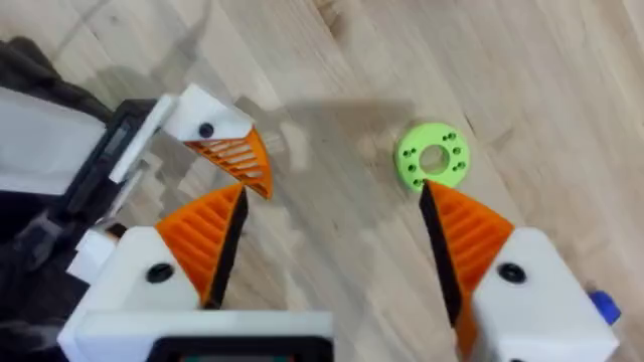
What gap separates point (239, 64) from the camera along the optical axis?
428 mm

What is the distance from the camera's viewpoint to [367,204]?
1.539 ft

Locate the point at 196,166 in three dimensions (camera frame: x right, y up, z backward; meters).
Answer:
(-0.158, 0.011, -0.447)

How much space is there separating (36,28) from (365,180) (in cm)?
41.0

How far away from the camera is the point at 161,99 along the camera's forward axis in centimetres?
24.5

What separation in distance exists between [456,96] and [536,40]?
11.7 cm

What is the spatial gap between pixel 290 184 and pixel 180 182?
0.438 ft

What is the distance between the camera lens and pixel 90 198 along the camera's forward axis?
0.26 m

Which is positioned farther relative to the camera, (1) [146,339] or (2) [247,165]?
(2) [247,165]

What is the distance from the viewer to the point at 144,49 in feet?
1.37

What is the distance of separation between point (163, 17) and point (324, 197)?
10.95 inches

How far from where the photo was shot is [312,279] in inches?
19.01

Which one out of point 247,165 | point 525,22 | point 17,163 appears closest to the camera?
point 17,163

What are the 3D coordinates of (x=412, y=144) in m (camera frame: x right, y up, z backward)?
(0.102, 0.037, -0.438)

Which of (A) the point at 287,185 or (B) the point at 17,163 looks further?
(A) the point at 287,185

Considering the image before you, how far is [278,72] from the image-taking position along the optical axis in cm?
43.2

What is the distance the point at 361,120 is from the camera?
449 millimetres

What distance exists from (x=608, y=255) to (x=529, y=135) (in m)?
0.21

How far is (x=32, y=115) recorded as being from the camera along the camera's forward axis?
0.681ft

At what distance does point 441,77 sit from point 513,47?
95 mm

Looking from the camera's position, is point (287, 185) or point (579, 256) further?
point (579, 256)

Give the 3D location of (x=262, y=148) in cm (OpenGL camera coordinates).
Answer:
(-4.8, 2.0, -27.5)

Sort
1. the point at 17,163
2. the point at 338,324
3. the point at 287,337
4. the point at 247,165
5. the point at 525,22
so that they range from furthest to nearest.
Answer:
the point at 338,324
the point at 525,22
the point at 247,165
the point at 17,163
the point at 287,337
